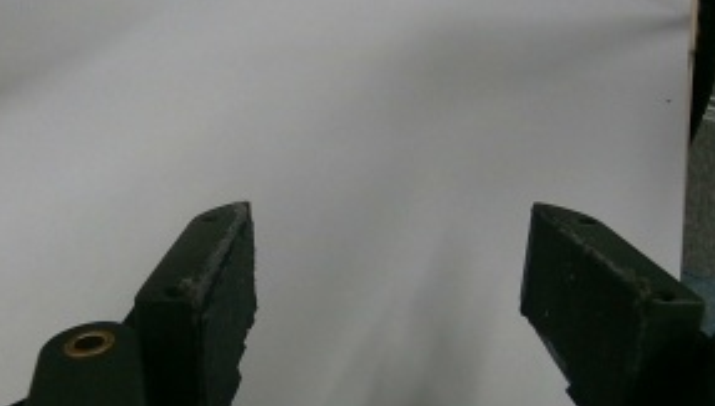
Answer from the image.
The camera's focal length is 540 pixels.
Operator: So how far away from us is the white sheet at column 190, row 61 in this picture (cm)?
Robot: 22.5
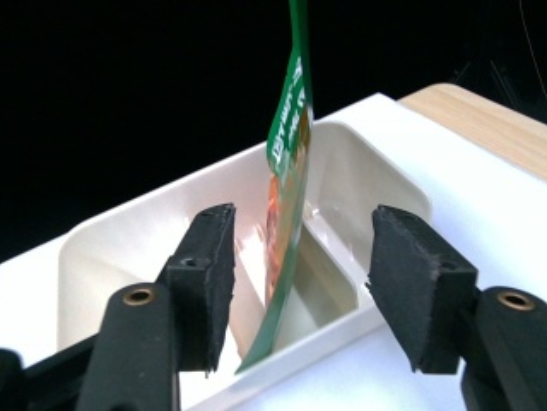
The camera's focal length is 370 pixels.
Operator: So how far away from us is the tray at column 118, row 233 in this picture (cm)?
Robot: 28.6
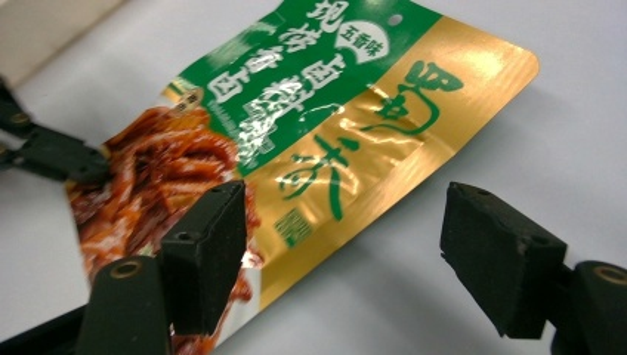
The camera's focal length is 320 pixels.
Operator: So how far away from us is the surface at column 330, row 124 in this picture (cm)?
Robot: 17.1
